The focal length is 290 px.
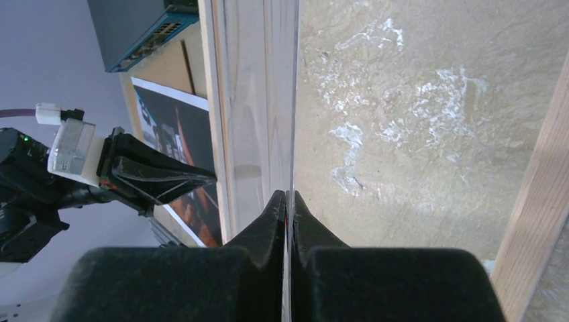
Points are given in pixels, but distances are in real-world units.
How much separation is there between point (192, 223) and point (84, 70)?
0.532 m

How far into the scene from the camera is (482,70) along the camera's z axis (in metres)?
0.151

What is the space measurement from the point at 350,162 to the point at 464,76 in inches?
4.01

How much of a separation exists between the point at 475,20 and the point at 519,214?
10.5 cm

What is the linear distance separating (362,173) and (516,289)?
0.382ft

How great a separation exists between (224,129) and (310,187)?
0.492 ft

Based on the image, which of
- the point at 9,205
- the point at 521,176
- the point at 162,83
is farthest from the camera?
the point at 162,83

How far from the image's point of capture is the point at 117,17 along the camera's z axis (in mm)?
481

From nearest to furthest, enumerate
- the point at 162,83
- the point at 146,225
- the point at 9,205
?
the point at 9,205
the point at 162,83
the point at 146,225

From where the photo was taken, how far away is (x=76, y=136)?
0.878ft

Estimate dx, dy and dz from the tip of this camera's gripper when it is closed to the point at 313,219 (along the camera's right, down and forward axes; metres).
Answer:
(0.010, 0.004, -0.046)

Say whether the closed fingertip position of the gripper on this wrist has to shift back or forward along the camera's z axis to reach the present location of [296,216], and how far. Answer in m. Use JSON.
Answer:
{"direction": "back", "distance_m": 0.046}

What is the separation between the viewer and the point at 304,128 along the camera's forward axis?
0.266m

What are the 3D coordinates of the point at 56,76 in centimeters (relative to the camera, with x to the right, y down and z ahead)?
(-58.8, -22.5, 72.5)

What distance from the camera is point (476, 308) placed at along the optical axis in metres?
0.030

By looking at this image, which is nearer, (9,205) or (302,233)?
(302,233)

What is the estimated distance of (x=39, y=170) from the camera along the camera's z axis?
314 mm

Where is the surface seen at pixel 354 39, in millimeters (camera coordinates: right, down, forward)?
(45, -89, 204)

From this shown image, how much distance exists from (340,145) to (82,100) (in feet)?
2.650

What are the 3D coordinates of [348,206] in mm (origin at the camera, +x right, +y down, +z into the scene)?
(50, 35, 249)

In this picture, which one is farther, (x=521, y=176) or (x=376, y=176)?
(x=376, y=176)

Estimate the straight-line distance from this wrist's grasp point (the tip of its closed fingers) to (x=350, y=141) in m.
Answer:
0.101

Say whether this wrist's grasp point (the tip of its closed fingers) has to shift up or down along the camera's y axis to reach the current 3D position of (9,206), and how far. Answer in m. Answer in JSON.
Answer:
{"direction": "down", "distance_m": 0.030}

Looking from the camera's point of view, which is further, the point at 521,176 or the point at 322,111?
the point at 322,111

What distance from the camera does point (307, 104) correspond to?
0.841 feet

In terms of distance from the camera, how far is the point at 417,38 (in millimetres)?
171

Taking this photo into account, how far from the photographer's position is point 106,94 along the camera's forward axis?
2.608ft
